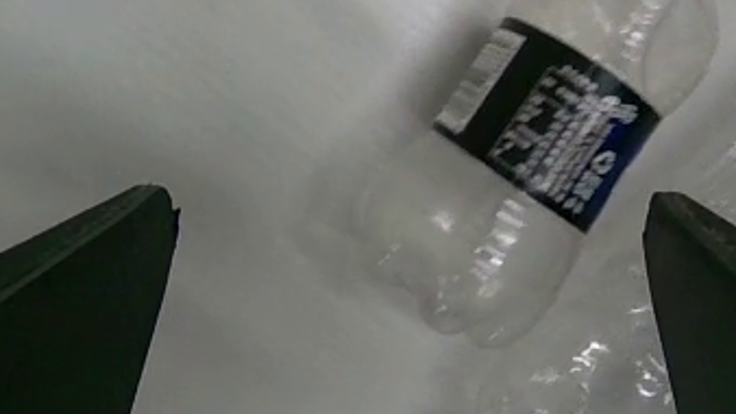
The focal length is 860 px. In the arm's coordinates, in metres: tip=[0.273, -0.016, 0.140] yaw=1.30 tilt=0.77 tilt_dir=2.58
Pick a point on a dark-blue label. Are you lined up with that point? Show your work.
Dark-blue label: pixel (534, 110)
Spot straight below the gripper: (309, 105)
Gap right in the picture ≈ 0.054 m
Gap up in the picture ≈ 0.005 m
Picture right, in the arm's axes = (cos(yaw), sin(yaw)) = (cos(1.30), sin(1.30)) = (0.267, 0.964)
Picture up, in the arm's axes = (-sin(yaw), cos(yaw)) = (-0.964, 0.267)
Move = gap right * picture right + gap up * picture up = 0.054 * (0.267, 0.964) + 0.005 * (-0.964, 0.267) = (0.010, 0.053) m
Target = tip + move = (0.273, -0.016) + (0.010, 0.053) = (0.283, 0.037) m
Distance to move = sqrt(0.010^2 + 0.053^2) = 0.054 m
Lined up (within 0.02 m)? 0.054 >= 0.02, so no
